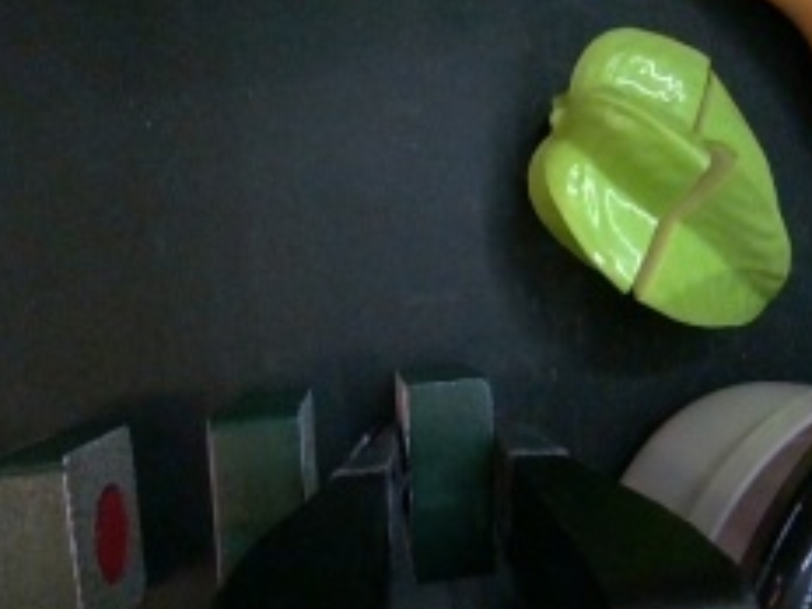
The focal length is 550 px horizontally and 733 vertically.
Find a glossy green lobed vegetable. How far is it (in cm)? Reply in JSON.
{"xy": [649, 173], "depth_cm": 13.5}
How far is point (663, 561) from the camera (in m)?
0.078
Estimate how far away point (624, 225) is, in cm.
14.1
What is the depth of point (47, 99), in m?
0.155
